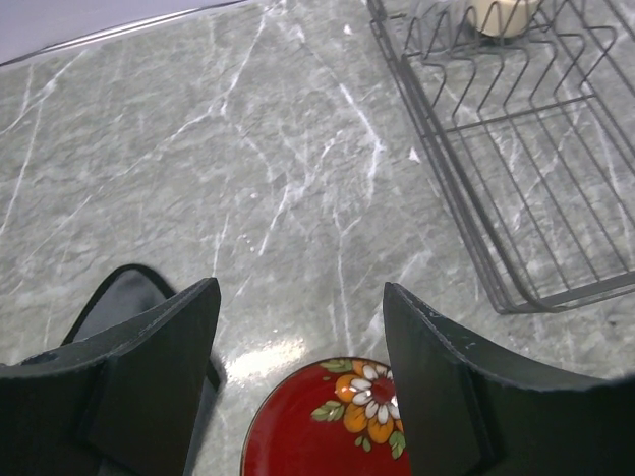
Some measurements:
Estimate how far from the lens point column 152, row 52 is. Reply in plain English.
The estimated depth of point column 152, row 52 from the camera is 495 millimeters.

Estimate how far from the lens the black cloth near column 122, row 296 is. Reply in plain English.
The estimated depth of the black cloth near column 122, row 296 from the camera is 371 millimeters.

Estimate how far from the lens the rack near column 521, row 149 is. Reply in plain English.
The estimated depth of the rack near column 521, row 149 from the camera is 437 millimeters.

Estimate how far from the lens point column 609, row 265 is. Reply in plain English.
The estimated depth of point column 609, row 265 from the camera is 388 millimeters.

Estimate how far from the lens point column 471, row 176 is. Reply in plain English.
The estimated depth of point column 471, row 176 from the camera is 426 millimeters.

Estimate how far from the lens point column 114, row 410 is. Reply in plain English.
The estimated depth of point column 114, row 410 from the camera is 74 millimeters.

